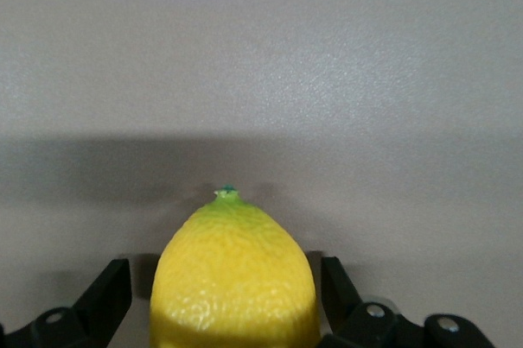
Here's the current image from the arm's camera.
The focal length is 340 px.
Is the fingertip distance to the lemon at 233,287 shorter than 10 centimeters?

yes

